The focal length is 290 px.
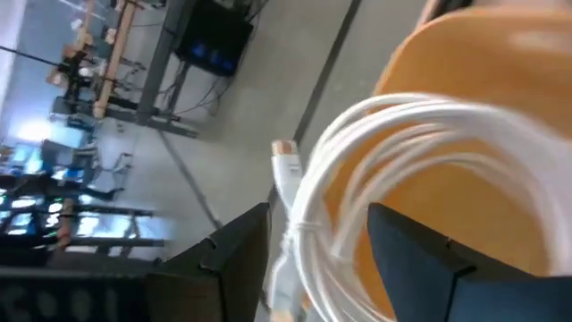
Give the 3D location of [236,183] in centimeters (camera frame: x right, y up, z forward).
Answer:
(-42.3, -15.9, 234.3)

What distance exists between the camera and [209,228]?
99.05 inches

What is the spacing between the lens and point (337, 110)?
1680 mm

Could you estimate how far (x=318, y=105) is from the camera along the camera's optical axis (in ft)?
5.92

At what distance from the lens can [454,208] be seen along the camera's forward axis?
8.33 inches

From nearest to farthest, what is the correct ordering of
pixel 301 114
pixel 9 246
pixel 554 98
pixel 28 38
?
pixel 554 98, pixel 301 114, pixel 9 246, pixel 28 38

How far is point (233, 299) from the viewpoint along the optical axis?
0.237 feet

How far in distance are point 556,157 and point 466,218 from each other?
3.12 inches

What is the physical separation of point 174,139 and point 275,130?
2.00 meters

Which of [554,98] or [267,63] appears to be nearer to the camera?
[554,98]

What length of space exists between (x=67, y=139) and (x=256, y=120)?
3.45 meters

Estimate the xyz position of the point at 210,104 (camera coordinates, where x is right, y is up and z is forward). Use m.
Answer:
(-0.798, 0.611, 2.950)

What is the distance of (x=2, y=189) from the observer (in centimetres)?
296.0

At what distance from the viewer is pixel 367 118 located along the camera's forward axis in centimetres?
15.2

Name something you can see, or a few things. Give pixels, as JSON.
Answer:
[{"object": "white cable coil", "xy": [403, 116]}]

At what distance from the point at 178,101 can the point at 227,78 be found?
2.882 ft

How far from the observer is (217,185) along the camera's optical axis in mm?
2564

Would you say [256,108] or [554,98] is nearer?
[554,98]
